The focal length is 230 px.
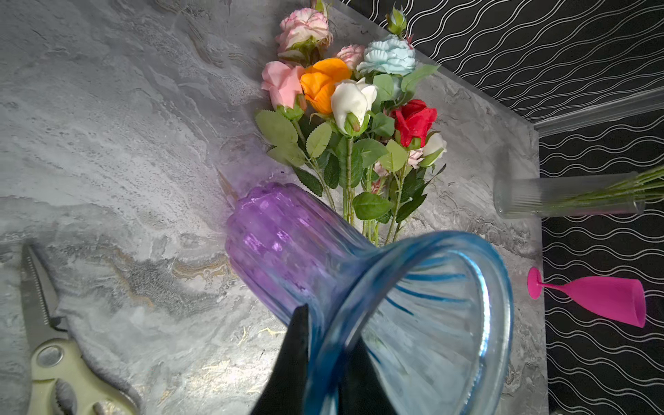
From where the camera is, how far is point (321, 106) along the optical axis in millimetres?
278

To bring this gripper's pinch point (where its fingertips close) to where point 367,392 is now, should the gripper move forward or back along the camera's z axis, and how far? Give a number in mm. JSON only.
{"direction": "back", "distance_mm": 37}

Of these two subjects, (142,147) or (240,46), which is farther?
(240,46)

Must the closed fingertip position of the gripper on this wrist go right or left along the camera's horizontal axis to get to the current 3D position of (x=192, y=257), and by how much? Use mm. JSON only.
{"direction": "left", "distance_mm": 143}

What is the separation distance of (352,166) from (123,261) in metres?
0.252

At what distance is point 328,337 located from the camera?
0.079 metres

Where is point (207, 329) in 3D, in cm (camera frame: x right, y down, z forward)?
(-12.8, 13.6, 25.0)

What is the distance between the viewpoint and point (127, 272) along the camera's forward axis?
0.728 feet

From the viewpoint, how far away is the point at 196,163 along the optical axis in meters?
0.256

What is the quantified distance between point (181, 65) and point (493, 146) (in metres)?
0.638

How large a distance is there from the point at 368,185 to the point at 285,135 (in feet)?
0.428

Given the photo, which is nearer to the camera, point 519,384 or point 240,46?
point 240,46

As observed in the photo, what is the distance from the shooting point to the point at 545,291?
0.664 m

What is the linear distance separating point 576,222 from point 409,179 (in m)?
0.622

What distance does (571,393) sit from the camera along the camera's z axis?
59.1 centimetres

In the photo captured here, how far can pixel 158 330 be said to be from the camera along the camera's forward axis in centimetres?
23.0

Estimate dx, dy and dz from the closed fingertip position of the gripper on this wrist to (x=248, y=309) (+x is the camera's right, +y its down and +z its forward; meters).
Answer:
(-0.091, 0.074, 0.176)

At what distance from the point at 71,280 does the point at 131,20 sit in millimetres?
242

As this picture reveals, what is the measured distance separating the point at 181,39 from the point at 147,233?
0.656 feet

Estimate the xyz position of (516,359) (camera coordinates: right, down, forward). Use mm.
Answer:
(434, 354, 532)

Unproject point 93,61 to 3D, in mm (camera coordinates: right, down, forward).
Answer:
(-223, -118, 221)

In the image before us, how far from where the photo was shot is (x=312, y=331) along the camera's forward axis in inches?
2.93

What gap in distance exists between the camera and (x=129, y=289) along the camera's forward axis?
22.1cm

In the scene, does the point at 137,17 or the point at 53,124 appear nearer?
the point at 53,124

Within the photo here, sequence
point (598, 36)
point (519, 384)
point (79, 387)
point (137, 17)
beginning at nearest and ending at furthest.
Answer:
point (79, 387) < point (137, 17) < point (598, 36) < point (519, 384)

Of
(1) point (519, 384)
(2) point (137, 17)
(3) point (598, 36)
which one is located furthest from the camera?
(1) point (519, 384)

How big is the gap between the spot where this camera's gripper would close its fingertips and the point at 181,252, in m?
0.213
